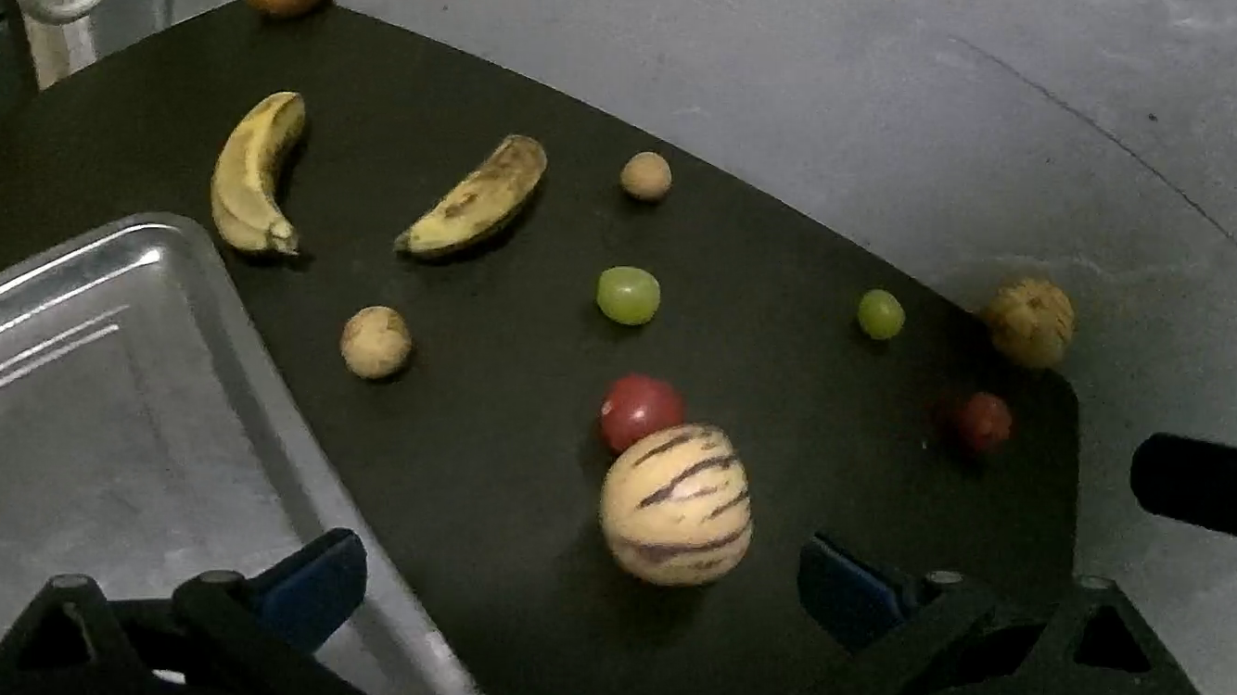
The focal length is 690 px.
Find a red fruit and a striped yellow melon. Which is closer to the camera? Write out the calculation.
Red fruit: pixel (640, 411), depth ≈ 24.7 cm
Striped yellow melon: pixel (674, 504), depth ≈ 20.4 cm
Depths: 20.4 < 24.7
Closer: striped yellow melon
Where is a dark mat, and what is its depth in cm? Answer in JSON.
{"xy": [482, 99], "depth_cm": 41.4}
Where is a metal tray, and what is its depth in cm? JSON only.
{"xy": [65, 377], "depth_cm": 23.1}
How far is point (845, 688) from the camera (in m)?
0.07
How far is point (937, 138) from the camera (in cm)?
33.1
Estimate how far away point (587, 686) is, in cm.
20.8
